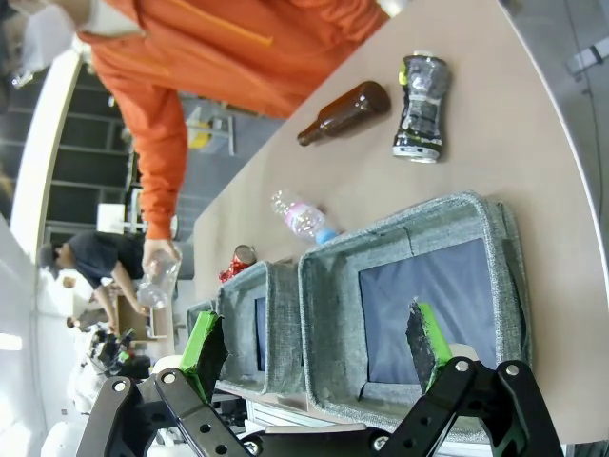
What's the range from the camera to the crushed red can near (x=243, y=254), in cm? Approximately 79.7 centimeters.
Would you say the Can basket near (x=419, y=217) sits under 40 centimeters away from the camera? yep
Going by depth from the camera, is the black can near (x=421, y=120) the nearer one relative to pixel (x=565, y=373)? nope
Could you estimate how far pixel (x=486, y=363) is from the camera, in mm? 314 millimeters from the camera.
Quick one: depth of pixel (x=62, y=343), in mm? Maybe 3793 millimeters.
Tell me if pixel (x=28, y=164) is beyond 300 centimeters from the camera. yep
